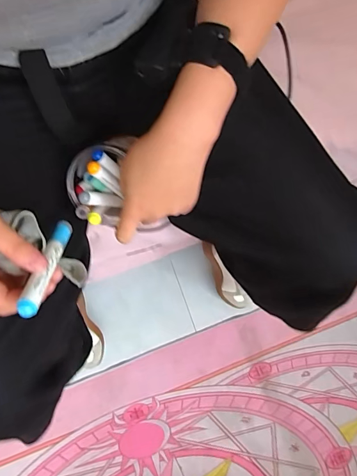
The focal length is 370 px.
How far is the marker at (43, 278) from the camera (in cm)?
30.8
